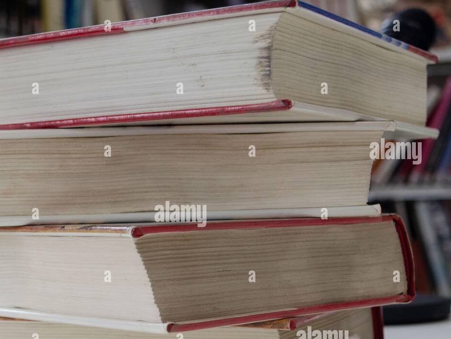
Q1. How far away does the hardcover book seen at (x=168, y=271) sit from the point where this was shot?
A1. Roughly 51.9 cm.

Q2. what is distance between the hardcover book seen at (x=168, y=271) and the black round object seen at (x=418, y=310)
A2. Roughly 35.9 cm.

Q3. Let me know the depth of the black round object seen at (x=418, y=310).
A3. Roughly 82.3 cm.

